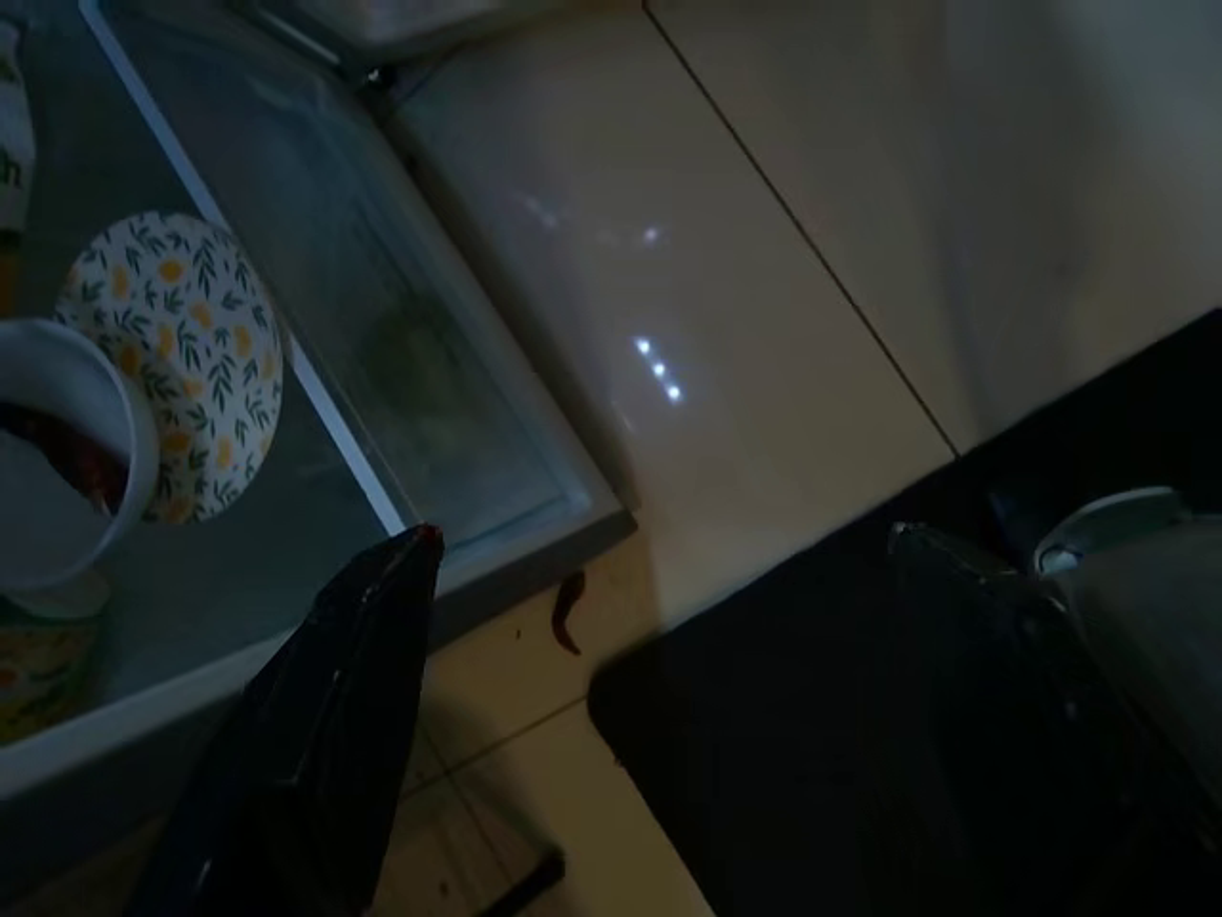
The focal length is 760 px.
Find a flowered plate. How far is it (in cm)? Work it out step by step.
Location: (163, 291)
Opposite edges: (123, 220), (244, 490)
Size in pixels = sqrt((244 - 123)**2 + (490 - 220)**2) = 296 px
True size ~ 18.0 cm
Depth = focal length * true size / size in pixels = 760 * 18.0 / 296 = 46.2 cm
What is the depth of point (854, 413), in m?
0.649
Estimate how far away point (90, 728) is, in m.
0.226
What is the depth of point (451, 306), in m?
0.654
